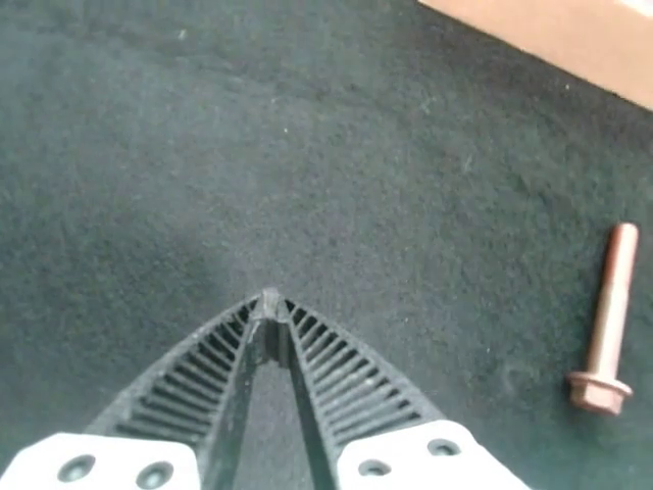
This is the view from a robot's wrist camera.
Where along the depth axis is the spot at column 433, row 135, counting from the camera? Use centimetres. Just the number. Answer: 17.9
Where along the depth axis is the spot at column 91, row 153, counting from the camera? Use centimetres. Just the number. Answer: 15.4
Where along the depth axis is the spot at column 277, row 277, counting from the camera? Use centimetres. Just the number. Answer: 15.5
Where along the depth axis is the spot at column 418, row 110, counting from the camera? Use centimetres. Just the number. Answer: 18.0
